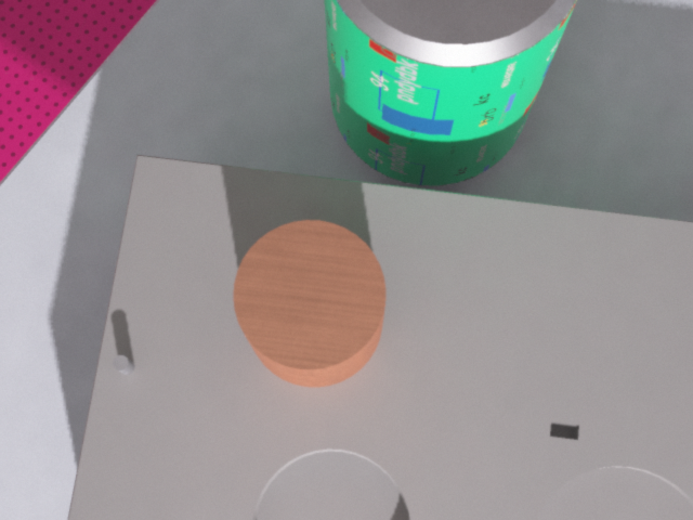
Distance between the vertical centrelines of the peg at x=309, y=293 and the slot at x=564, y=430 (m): 0.079
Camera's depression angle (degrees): 76
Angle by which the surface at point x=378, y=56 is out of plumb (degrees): 0
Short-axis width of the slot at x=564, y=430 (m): 0.004
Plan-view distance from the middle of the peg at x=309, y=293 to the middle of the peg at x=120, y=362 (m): 0.056
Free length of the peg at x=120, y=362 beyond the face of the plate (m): 0.009
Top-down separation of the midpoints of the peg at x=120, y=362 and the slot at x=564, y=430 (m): 0.128
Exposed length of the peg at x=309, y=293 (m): 0.036
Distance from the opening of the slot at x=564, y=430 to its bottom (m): 0.007
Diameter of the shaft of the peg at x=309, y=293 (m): 0.040
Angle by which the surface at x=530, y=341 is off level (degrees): 0
